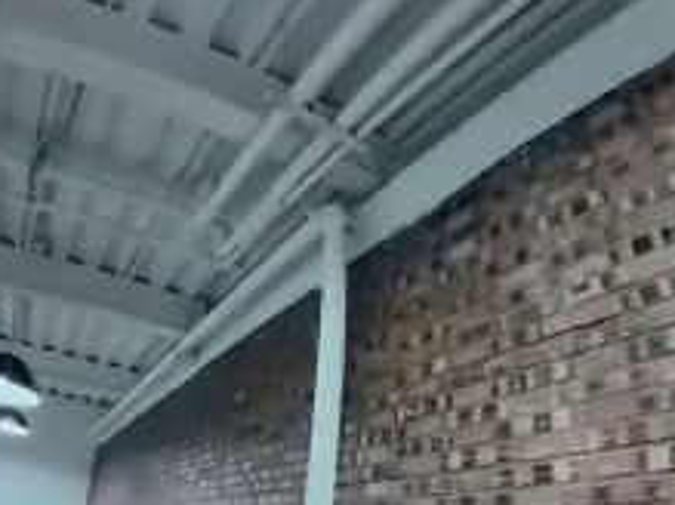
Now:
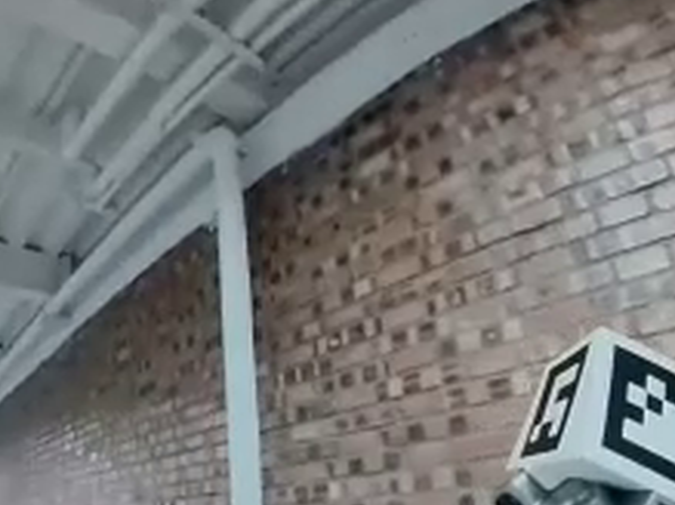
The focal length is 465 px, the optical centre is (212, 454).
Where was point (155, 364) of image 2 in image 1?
[263, 409]
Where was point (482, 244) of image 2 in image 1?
[545, 335]
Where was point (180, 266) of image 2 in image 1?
[294, 323]
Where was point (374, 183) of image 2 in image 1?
[460, 267]
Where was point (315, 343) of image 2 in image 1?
[395, 410]
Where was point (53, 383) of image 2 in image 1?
[178, 412]
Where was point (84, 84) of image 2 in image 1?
[216, 159]
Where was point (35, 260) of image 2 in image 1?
[174, 301]
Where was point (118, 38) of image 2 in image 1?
[242, 125]
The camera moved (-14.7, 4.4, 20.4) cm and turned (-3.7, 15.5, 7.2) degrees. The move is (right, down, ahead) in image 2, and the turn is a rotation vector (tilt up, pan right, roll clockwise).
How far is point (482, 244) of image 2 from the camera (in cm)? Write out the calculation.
Same point in image 1: (545, 335)
Lens distortion: too large to triangulate
Depth ≈ 95.1 cm
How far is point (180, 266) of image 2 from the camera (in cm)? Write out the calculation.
Same point in image 1: (294, 323)
Lens distortion: too large to triangulate
Depth ≈ 194.8 cm
